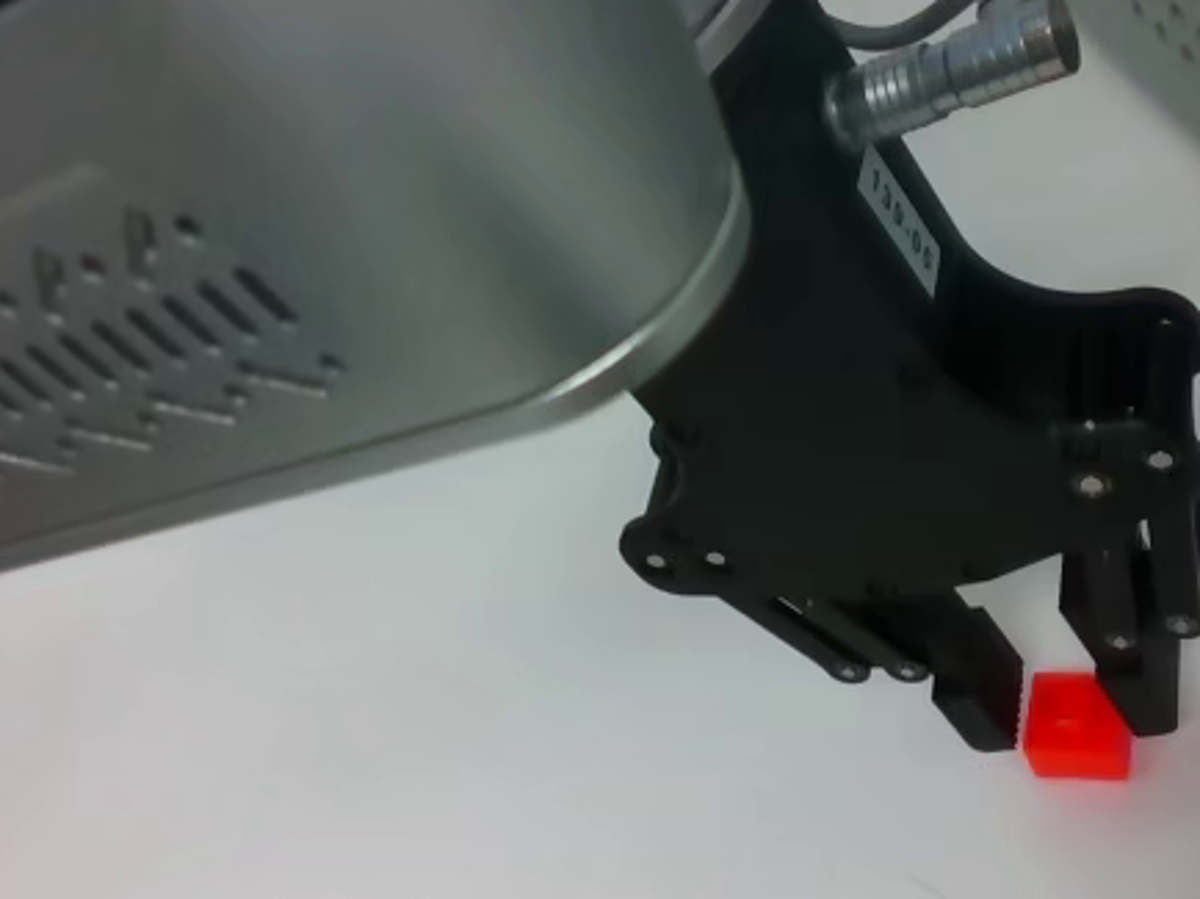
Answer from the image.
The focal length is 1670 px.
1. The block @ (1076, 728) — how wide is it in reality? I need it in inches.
From the image, the width of the block @ (1076, 728) is estimated at 0.6 inches.
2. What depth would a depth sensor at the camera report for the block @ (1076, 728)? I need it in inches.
Relative to the camera, the block @ (1076, 728) sits at a depth of 11.0 inches.
